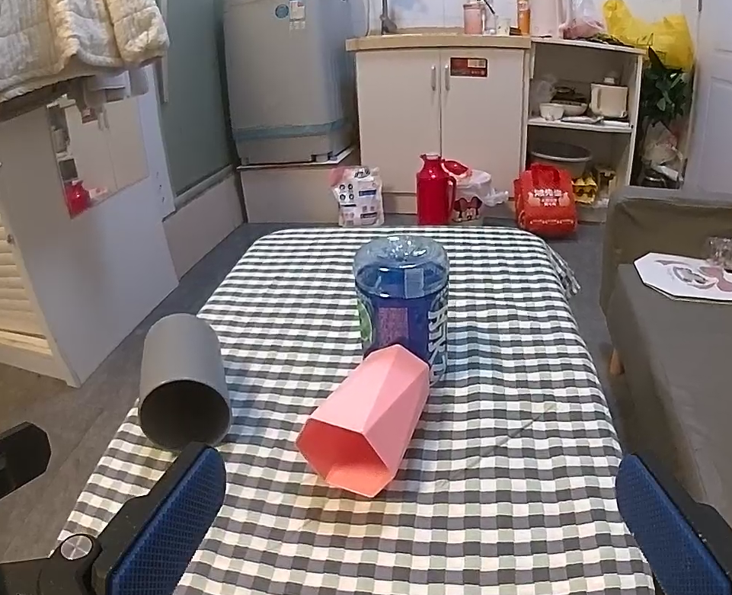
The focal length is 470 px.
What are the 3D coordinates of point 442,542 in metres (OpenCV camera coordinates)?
(0.043, 0.146, 0.252)

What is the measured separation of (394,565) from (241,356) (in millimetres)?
252

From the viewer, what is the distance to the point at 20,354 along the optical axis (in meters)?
1.262

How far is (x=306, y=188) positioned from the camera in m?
2.049

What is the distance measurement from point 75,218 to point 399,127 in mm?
1322

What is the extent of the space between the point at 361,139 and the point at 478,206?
0.608 m

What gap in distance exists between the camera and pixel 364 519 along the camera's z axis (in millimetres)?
273

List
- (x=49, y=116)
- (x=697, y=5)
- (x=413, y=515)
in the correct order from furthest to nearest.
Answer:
(x=697, y=5) > (x=49, y=116) > (x=413, y=515)

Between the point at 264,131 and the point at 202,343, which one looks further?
the point at 264,131

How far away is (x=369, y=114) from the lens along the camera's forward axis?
6.270 ft

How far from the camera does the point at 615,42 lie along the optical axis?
1582mm

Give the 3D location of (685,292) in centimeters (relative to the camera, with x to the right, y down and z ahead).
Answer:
(64.7, -1.6, 80.1)

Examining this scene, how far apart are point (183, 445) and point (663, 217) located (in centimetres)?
105.6

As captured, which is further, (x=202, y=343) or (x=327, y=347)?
(x=327, y=347)

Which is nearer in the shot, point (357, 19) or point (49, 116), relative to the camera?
point (49, 116)

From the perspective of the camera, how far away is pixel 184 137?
173.4cm

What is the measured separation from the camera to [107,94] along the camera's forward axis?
3.810 feet

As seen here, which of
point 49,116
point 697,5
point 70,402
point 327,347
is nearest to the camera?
point 327,347

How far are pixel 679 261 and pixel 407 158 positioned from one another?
129.6 centimetres

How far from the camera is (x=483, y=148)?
73.06 inches

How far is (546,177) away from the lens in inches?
68.32

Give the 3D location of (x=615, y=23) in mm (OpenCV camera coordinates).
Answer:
(1067, -1253, 1626)

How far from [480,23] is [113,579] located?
6.855 feet
